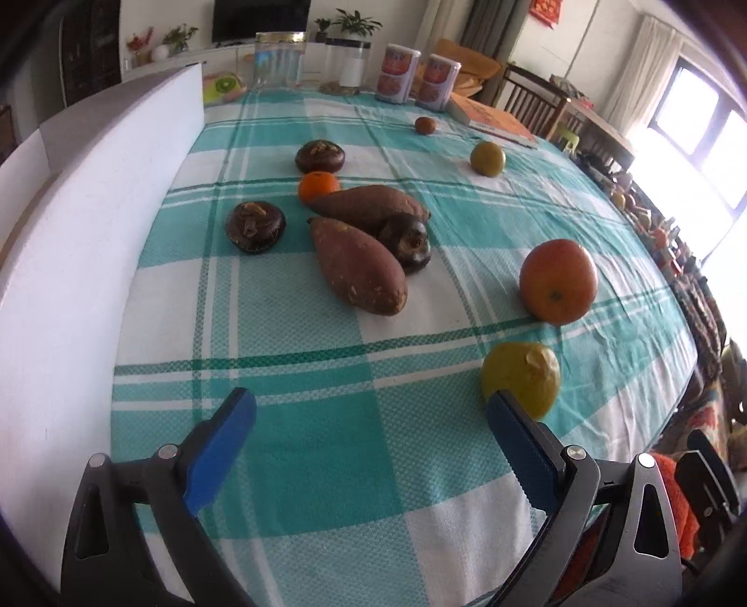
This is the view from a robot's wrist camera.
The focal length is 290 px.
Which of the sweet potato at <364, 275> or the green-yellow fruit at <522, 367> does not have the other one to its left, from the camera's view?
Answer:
the sweet potato
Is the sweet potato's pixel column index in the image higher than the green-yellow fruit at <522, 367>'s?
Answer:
no
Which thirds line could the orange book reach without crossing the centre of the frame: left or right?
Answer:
right
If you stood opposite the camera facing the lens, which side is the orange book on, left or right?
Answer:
left
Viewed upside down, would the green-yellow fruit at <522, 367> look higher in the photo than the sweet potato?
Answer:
yes
